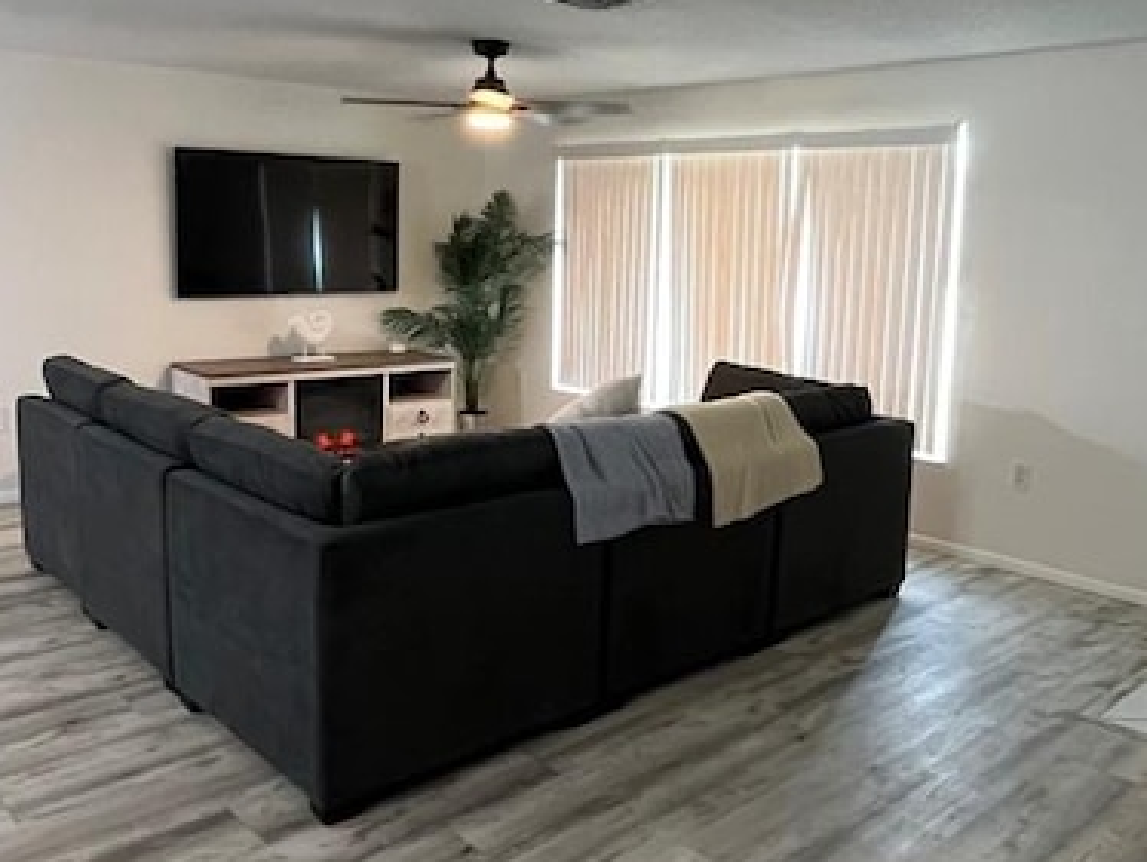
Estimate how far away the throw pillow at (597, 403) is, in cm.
383.4
